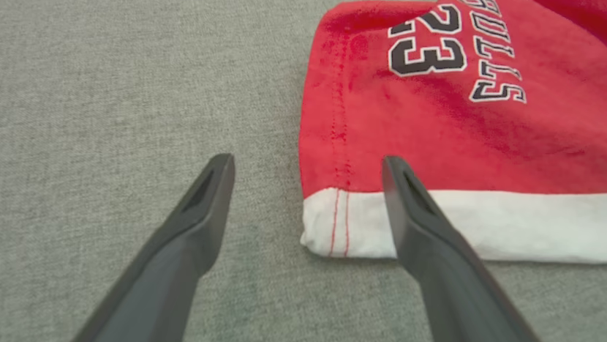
the spot at pixel (176, 106) vs the spot at pixel (393, 276) nearer: The spot at pixel (393, 276)
the spot at pixel (253, 57) vs the spot at pixel (425, 198) nearer: The spot at pixel (425, 198)
the spot at pixel (494, 242) depth: 13.1 centimetres
depth reading for the spot at pixel (530, 170): 14.2 centimetres
the spot at pixel (159, 165) z distance from camera: 14.2 centimetres
